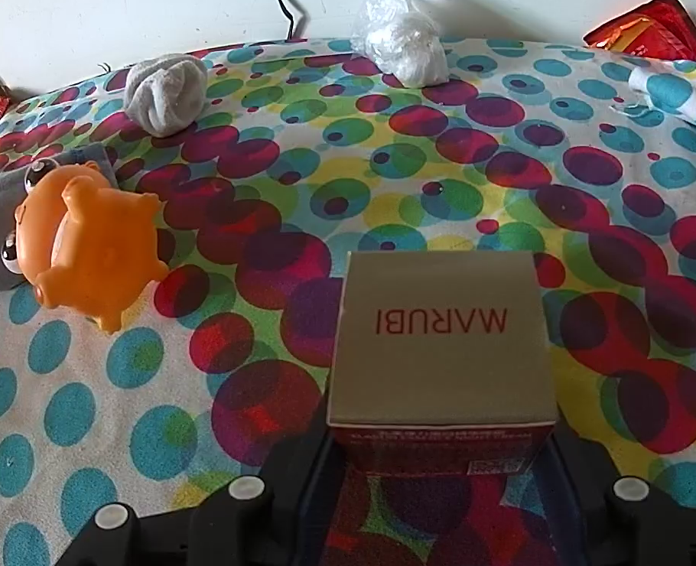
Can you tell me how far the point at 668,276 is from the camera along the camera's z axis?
0.141 m

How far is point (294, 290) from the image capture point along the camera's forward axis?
0.531 ft

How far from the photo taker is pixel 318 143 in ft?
0.707

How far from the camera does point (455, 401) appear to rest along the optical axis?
0.281 feet

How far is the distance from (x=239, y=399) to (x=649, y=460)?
122 mm

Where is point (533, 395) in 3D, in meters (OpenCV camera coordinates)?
(0.035, 0.022, 0.083)

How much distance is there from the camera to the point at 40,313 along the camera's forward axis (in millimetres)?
173

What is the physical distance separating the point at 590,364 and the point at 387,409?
76 mm

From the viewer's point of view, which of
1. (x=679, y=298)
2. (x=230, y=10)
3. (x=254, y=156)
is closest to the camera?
(x=679, y=298)

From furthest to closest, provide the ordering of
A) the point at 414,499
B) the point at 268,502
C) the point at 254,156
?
1. the point at 254,156
2. the point at 414,499
3. the point at 268,502

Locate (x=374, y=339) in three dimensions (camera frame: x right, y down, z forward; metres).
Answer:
(0.005, 0.012, 0.096)

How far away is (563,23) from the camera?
10.30 inches

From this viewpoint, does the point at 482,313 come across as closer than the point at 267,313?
Yes

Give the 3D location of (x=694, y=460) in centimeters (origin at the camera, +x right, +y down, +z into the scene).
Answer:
(9.6, 5.2, 10.0)

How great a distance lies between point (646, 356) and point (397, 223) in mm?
101

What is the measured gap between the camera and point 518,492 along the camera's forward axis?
108 mm

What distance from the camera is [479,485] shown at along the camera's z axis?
0.112 m

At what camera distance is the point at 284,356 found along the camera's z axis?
14.6 cm

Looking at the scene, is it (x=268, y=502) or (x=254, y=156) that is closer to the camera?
(x=268, y=502)

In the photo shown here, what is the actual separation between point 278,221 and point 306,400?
0.255 ft

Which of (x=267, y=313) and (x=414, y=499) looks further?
(x=267, y=313)

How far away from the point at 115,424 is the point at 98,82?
29.4 centimetres

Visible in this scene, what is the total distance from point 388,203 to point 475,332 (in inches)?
3.95
